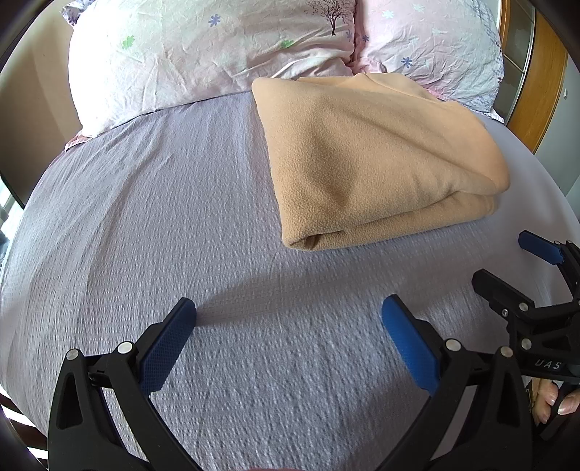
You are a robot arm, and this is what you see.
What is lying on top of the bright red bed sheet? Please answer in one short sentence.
The bed sheet is not bright red but greyish lilac, and a tan fleece item and pillows are lying on it.
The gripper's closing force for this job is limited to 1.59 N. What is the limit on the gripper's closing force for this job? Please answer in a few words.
The limit is 1.59 N.
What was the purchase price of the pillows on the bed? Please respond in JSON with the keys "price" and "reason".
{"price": null, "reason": "The purchase price cannot be determined from the photo."}
Estimate depth: the lilac bed sheet at pixel (145,225). Use a full sentence.
Relative to the camera, the lilac bed sheet at pixel (145,225) sits at a depth of 15.1 centimetres.
Find the distance between the tan fleece garment at pixel (373,159) and the camera. Use a full sentence.
The camera sees the tan fleece garment at pixel (373,159) at a depth of 12.4 centimetres.
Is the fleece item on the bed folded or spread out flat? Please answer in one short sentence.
The fleece item is folded.
